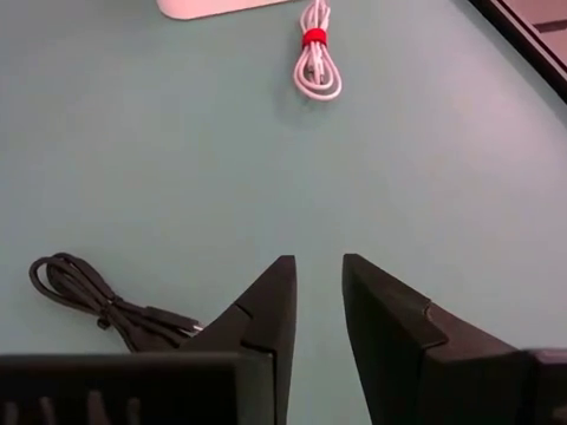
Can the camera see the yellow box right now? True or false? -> False
